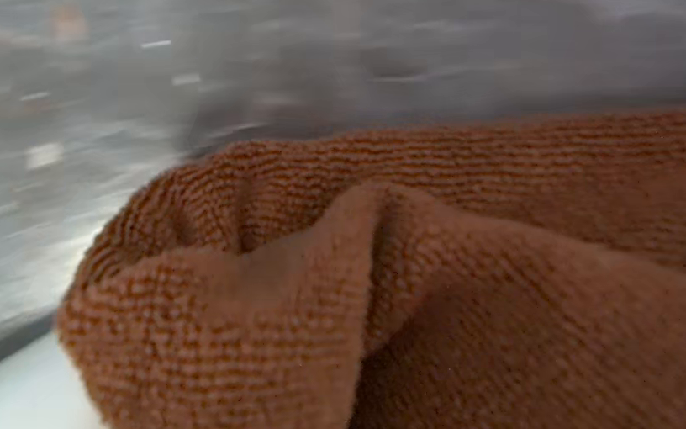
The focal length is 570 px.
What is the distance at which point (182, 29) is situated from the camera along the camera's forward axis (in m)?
0.097

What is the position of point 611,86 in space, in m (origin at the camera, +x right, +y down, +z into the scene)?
(0.045, -0.021, 0.107)

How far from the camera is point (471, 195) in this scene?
0.101 m

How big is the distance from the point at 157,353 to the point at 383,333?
0.035 metres

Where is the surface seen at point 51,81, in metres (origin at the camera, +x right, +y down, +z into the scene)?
(-0.056, -0.024, 0.098)

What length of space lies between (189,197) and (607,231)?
0.222 ft

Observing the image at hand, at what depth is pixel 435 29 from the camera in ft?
0.332

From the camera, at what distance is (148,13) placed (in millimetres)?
96

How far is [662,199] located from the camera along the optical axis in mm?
101

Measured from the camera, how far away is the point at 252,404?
0.065 m

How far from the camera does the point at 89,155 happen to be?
0.339 feet

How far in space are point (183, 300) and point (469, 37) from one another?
0.066 metres

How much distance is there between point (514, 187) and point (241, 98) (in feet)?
0.161

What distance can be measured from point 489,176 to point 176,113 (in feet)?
0.186

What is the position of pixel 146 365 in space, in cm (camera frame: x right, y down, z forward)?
(-2.4, 1.7, 6.6)

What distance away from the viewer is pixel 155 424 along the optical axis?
0.065 m

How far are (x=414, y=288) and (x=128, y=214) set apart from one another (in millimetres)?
44

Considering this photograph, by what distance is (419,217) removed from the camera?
0.291 feet
